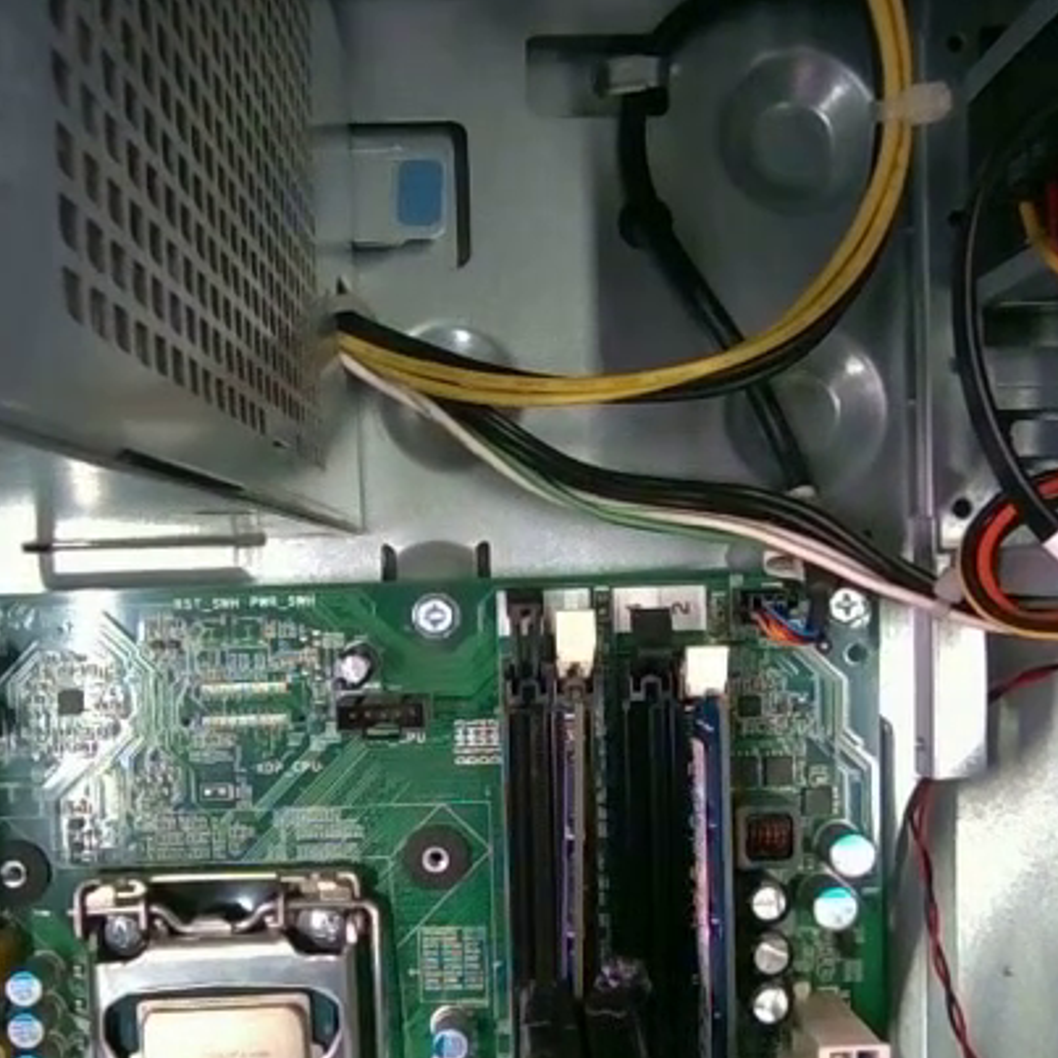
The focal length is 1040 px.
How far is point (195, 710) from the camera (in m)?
0.18
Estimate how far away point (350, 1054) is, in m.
0.18
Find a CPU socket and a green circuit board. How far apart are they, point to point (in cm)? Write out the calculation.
CPU socket: at (237, 996), depth ≈ 18.1 cm
Green circuit board: at (122, 728), depth ≈ 18.4 cm
Difference in the image plane ≈ 5.1 cm
Depth difference = 18.4 − 18.1 = 0.3 cm
Total distance = √(difference in the image plane² + depth difference²) = √(5.1² + 0.3²) = 5.1 cm
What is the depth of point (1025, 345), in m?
0.19
